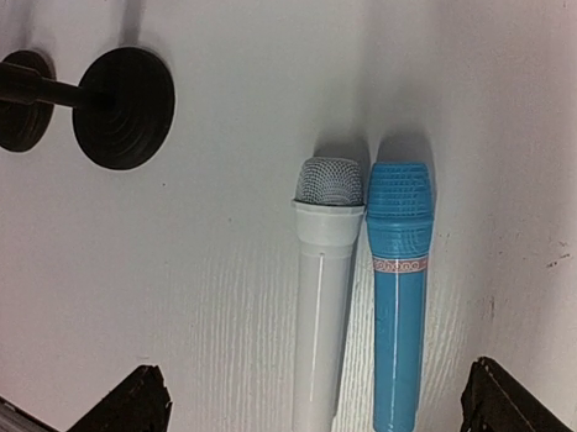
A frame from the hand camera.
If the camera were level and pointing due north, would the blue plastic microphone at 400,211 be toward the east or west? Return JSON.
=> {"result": "east"}
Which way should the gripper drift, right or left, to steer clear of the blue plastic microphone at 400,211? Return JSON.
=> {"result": "left"}
